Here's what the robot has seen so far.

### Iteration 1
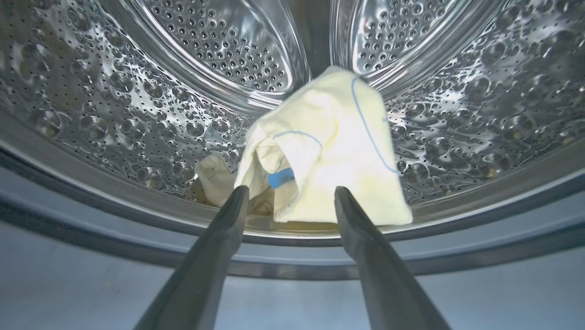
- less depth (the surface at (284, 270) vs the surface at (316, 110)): surface at (316, 110)

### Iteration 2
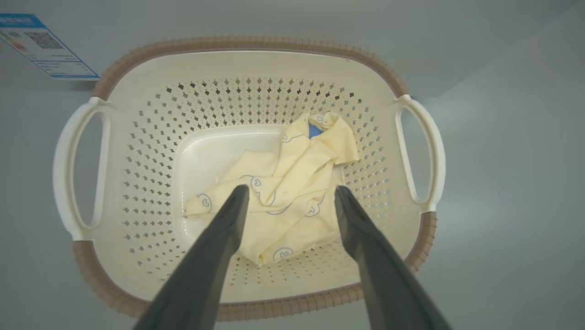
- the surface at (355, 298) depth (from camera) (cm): 17.4
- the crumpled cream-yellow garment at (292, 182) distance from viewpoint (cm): 27.8
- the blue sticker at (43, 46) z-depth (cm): 23.0
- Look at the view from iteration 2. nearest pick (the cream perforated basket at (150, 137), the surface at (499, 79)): cream perforated basket at (150, 137)

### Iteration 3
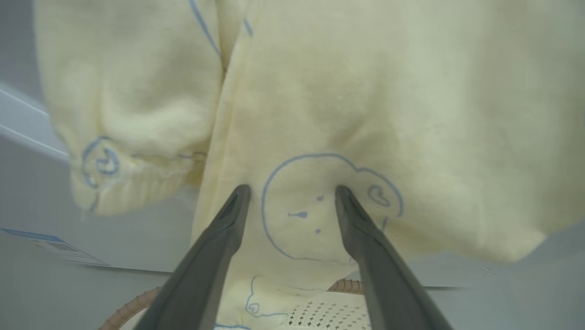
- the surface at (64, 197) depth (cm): 15.5

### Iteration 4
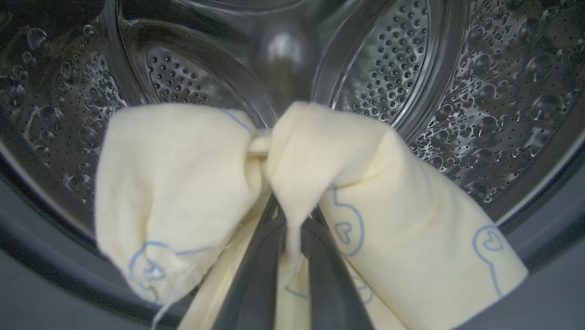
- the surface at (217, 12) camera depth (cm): 30.8

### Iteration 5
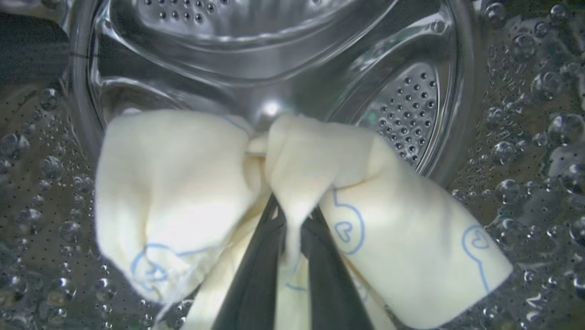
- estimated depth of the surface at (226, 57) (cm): 26.6
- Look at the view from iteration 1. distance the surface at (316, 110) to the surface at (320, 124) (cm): 1.3
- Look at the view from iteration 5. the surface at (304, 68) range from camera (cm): 27.0
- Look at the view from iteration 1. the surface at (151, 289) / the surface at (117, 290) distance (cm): 1.9
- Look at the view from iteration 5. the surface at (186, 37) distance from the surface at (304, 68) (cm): 14.1
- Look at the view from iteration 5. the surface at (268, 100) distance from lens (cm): 28.1
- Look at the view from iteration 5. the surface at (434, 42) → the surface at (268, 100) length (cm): 20.6
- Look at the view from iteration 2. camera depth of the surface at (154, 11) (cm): 20.0
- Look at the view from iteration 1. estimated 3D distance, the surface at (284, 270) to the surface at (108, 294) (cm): 11.4
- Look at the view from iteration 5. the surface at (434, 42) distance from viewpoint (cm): 25.7
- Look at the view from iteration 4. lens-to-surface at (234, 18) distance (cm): 31.0
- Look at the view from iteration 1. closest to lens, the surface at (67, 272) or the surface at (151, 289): surface at (67, 272)
